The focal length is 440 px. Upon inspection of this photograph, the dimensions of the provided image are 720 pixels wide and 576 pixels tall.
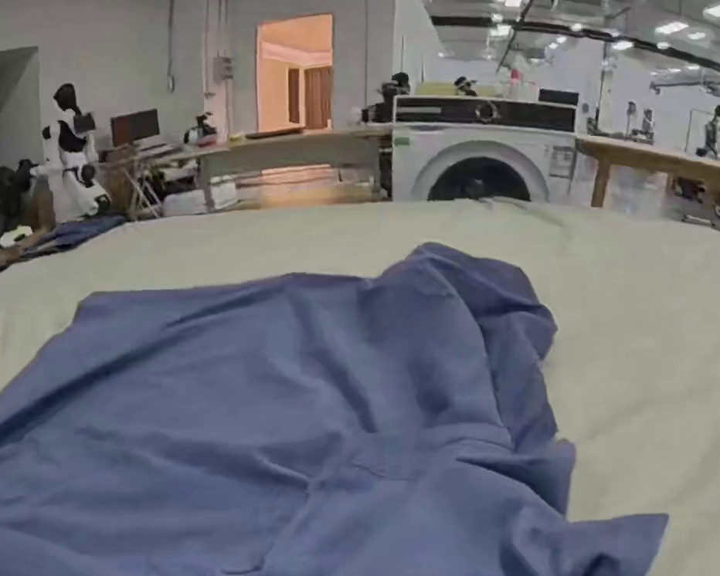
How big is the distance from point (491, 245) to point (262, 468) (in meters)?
0.529

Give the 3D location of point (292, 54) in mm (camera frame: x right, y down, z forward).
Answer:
(-1154, -3412, 6027)

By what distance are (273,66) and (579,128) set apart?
5.902 meters

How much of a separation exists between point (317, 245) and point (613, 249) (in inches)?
19.26

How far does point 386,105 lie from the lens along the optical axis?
8.977 feet

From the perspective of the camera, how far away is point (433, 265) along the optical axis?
1.386 feet

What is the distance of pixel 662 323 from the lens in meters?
0.405

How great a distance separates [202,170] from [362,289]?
1.551 m

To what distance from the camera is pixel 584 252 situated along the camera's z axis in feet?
2.089

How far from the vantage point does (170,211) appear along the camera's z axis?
154.38 inches

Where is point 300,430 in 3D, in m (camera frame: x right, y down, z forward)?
(-0.042, 0.092, 0.283)

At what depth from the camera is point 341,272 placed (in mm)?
593

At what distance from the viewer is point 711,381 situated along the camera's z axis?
298 millimetres

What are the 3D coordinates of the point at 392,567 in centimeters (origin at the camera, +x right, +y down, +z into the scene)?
(0.8, 11.3, 15.5)

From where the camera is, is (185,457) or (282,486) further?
(185,457)

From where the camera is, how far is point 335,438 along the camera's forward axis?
10.62 inches

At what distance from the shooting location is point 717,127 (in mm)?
4565

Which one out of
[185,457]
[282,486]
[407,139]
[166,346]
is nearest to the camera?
[282,486]

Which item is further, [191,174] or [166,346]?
[191,174]

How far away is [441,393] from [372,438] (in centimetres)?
5.8

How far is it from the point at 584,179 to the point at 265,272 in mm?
1204

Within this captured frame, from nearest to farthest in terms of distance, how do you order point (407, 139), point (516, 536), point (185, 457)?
point (516, 536)
point (185, 457)
point (407, 139)
